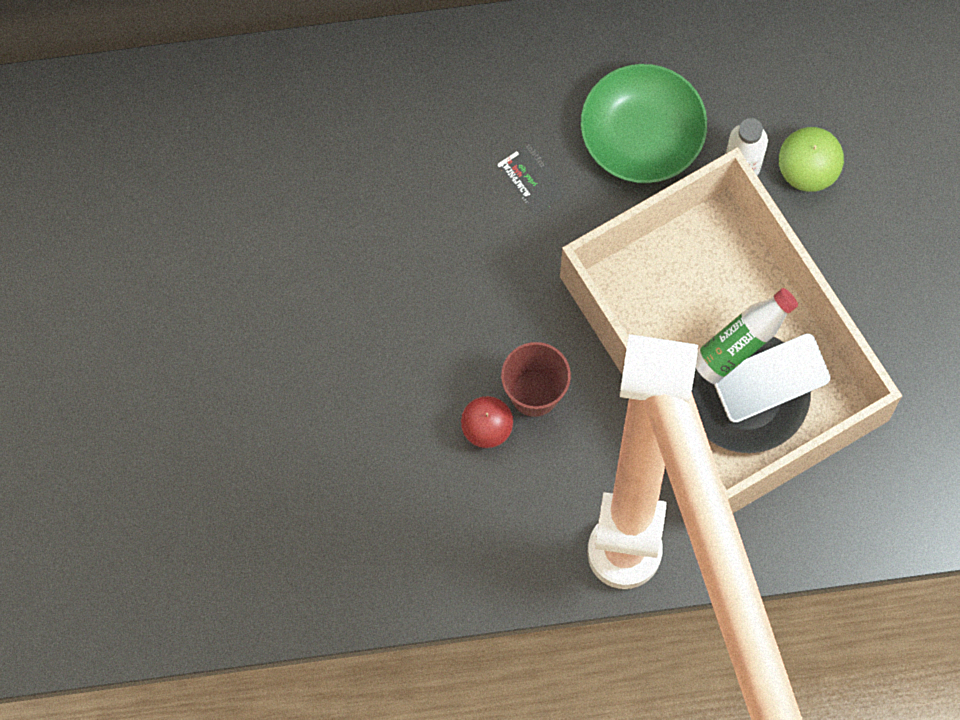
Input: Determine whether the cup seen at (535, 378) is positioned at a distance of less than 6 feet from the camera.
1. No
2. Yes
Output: 1. No
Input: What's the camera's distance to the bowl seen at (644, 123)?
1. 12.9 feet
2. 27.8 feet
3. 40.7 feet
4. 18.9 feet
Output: 1. 12.9 feet
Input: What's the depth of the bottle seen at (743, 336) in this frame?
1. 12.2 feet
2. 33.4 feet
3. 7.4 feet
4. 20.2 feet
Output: 1. 12.2 feet
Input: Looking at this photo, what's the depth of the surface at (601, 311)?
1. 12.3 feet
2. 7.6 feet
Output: 1. 12.3 feet
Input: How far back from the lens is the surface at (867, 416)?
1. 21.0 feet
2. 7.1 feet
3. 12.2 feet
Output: 3. 12.2 feet
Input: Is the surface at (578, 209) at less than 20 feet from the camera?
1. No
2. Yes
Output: 2. Yes
